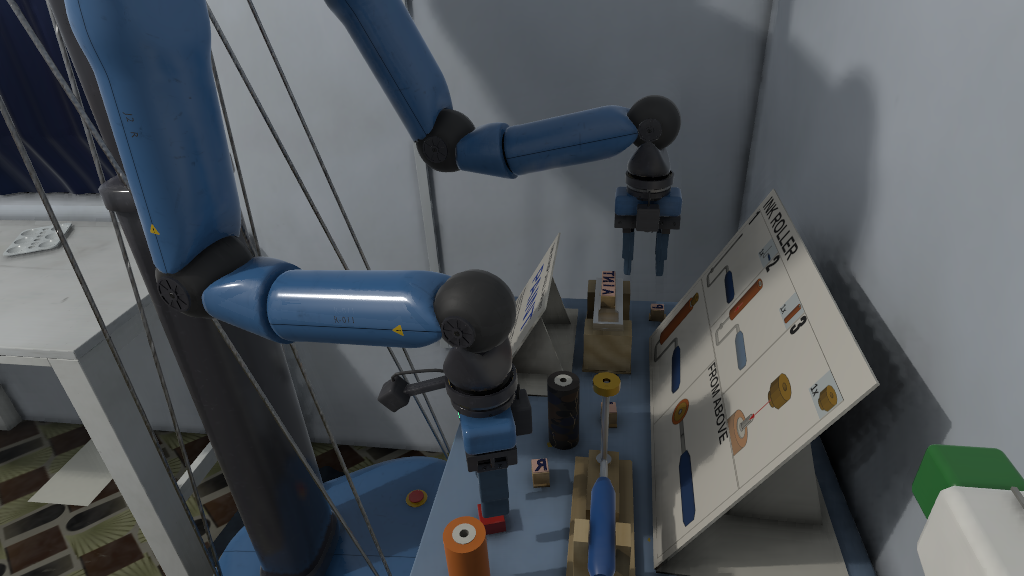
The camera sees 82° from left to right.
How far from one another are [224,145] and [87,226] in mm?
1261

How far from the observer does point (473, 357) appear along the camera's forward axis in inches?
20.53

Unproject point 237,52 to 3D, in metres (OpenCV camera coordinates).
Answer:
(-0.593, -0.509, 1.282)

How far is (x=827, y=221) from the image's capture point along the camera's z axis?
0.778 meters

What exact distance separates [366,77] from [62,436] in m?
1.648

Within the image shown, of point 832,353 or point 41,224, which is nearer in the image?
point 832,353

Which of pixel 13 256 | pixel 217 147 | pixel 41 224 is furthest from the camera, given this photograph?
pixel 41 224

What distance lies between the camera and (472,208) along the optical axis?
1383mm

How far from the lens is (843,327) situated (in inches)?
20.74

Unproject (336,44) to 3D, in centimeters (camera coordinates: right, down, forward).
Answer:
(-36.7, -50.9, 124.2)

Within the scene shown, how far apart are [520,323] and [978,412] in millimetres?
569

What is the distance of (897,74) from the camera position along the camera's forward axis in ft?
1.968

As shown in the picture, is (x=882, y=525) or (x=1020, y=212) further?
(x=882, y=525)

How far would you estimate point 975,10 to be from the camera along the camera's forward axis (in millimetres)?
474

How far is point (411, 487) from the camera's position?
1346mm

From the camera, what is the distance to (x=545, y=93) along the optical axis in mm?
1227

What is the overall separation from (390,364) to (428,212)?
496 millimetres

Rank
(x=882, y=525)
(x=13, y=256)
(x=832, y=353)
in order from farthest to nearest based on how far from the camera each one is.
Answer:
(x=13, y=256)
(x=882, y=525)
(x=832, y=353)

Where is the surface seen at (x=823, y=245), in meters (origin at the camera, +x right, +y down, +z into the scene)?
(0.415, -0.057, 0.790)

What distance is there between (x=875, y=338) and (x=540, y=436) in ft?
1.350

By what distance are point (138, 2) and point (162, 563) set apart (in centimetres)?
130.8

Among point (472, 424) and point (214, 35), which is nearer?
point (472, 424)

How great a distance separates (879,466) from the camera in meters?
0.611
